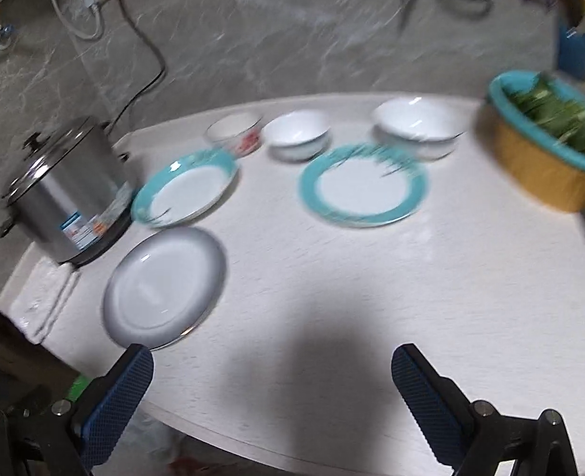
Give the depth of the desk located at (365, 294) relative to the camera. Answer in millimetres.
289 mm
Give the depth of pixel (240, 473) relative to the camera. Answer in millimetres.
766 mm
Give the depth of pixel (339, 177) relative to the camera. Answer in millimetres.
415 mm
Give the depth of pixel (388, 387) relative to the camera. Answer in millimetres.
222 mm
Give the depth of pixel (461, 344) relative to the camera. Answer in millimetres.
229 mm
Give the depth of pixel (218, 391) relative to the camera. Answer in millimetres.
248 mm
